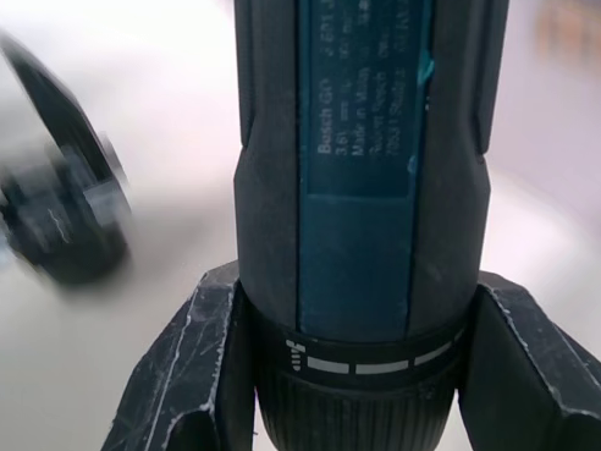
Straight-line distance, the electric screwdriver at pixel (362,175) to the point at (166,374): 35 mm.
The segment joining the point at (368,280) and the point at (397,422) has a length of 27 mm.
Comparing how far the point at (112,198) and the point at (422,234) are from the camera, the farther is the point at (112,198).
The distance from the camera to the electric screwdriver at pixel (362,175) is 60 mm.
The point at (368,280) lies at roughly 64 mm from the camera.
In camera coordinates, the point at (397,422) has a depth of 75 mm.
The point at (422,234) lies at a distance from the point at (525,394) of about 25 mm.
